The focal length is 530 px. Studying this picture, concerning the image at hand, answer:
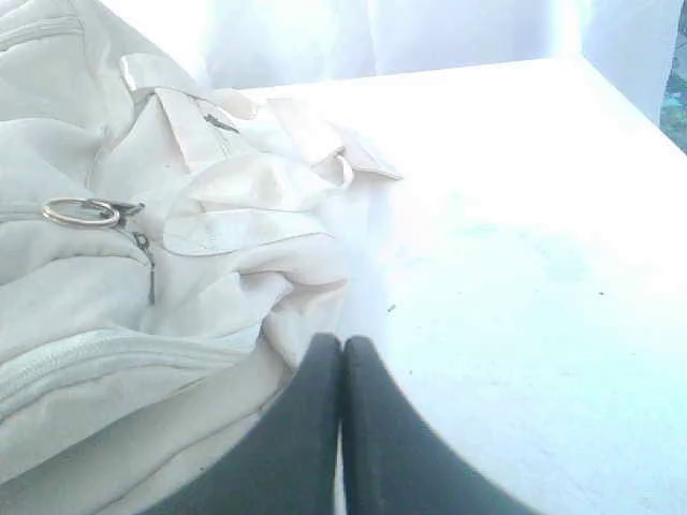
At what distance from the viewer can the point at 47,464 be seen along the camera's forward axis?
9.64 inches

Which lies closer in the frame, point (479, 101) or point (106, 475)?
point (106, 475)

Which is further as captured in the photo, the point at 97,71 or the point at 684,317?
the point at 97,71

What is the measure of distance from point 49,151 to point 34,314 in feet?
0.487

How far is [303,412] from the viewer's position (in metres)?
0.083

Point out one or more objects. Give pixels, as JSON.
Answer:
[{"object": "zipper pull ring", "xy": [81, 212]}]

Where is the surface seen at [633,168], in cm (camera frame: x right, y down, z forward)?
(24.8, -5.6, 45.3)

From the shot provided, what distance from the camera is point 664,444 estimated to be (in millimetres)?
254

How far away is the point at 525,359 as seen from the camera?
306mm

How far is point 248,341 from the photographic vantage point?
24.4cm

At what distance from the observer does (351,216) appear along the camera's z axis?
0.446 meters

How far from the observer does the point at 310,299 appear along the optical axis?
0.336m

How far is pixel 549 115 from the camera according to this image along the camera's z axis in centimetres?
55.6

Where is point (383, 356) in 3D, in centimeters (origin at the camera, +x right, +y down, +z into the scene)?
(2.5, 7.3, 31.9)

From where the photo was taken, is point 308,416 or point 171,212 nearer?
point 308,416

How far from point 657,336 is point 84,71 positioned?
1.518 ft

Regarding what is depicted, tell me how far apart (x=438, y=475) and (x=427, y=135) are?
0.508 meters

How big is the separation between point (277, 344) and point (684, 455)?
20.7 centimetres
